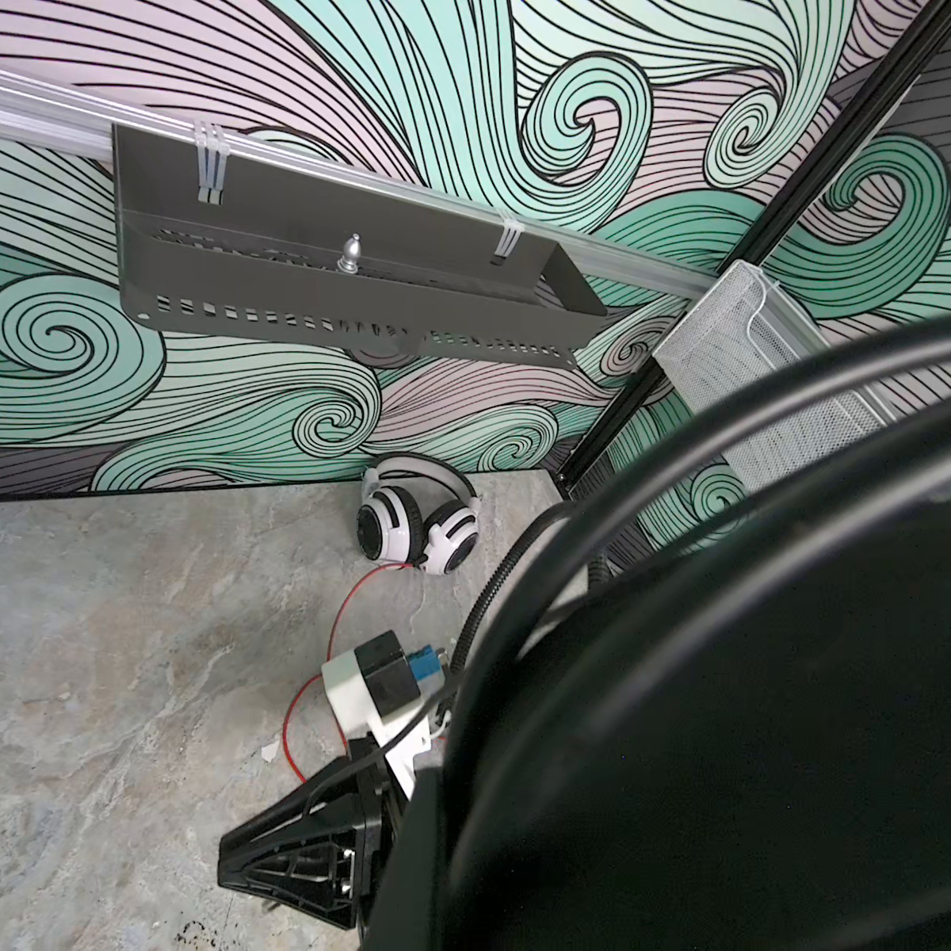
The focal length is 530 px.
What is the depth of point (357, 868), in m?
0.287
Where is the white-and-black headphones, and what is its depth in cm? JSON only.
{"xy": [434, 543], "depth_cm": 66.7}
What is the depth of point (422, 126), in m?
0.467
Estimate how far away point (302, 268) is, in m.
0.352
